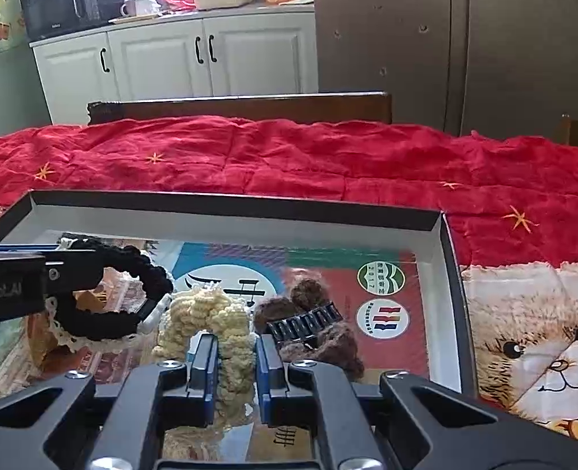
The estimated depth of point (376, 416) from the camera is 8.5cm.
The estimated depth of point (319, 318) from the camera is 19.8cm.
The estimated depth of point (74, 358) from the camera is 21.0cm.
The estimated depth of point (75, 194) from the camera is 30.0cm.
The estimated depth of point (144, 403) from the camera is 7.2cm.
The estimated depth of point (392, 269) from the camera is 26.1cm.
